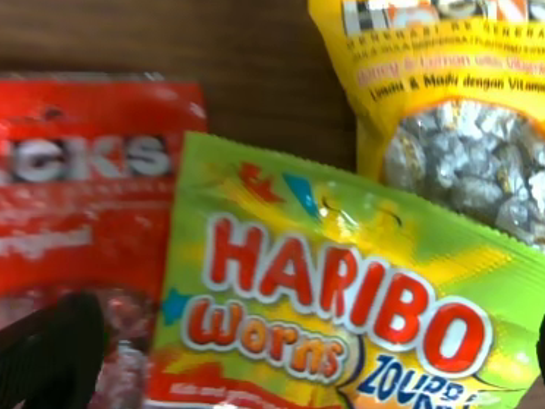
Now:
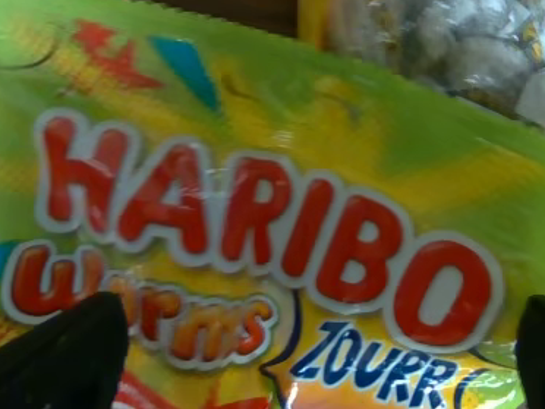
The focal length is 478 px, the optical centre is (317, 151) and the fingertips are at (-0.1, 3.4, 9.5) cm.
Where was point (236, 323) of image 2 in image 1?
[324, 354]
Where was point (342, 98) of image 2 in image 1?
[394, 214]
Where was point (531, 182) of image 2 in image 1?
[505, 265]
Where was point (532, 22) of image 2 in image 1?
[503, 169]
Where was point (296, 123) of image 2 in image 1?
[363, 227]
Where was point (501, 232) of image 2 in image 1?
[490, 297]
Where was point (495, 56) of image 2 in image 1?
[482, 189]
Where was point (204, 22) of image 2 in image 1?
[316, 166]
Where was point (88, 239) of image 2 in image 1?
[235, 295]
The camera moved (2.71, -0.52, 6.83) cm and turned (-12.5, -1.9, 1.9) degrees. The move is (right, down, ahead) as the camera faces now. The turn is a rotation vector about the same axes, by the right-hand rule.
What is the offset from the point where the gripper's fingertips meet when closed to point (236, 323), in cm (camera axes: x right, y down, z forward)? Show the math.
In image 1: (324, 354)
Lens distortion: small
Without the rotation = (324, 354) rotated by (12.5, 1.9, -1.9) degrees = (344, 239)
Shift in x = 344 - 236 = 108 px
Pixels from centre = 344 - 317 = 27 px
Depth = (focal length × move right - pixels from centre × move ahead) / shift = (478 × 2.71 - 27 × 6.83) / 108 = (1295.38 - 184.41) / 108 = 1110.97 / 108 = 10.3 cm
Right of the camera = (x - centre x) × depth / focal length = (236 - 317) × 10.3 / 478 = -1.7 cm
Down from the camera = (y - centre y) × depth / focal length = (323 - 151) × 10.3 / 478 = 3.7 cm
Offset = (right, down, depth) - fingertips = (-1.7, 3.7, 10.3) - (-0.1, 3.4, 9.5) = (-1.6, 0.3, 0.8) cm
Between the fingers? maybe
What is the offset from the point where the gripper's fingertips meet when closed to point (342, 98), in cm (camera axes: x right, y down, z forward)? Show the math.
In image 1: (394, 214)
Lens distortion: small
Without the rotation = (394, 214) rotated by (12.5, 1.9, -1.9) degrees = (410, 106)
Shift in x = 410 - 342 = 68 px
Pixels from centre = 410 - 317 = 93 px
Depth = (focal length × move right - pixels from centre × move ahead) / shift = (478 × 2.71 - 93 × 6.83) / 68 = (1295.38 - 635.19) / 68 = 660.19 / 68 = 9.7 cm
Right of the camera = (x - centre x) × depth / focal length = (342 - 317) × 9.7 / 478 = 0.5 cm
Down from the camera = (y - centre y) × depth / focal length = (98 - 151) × 9.7 / 478 = -1.1 cm
Offset = (right, down, depth) - fingertips = (0.5, -1.1, 9.7) - (-0.1, 3.4, 9.5) = (0.6, -4.5, 0.2) cm
Between the fingers? no
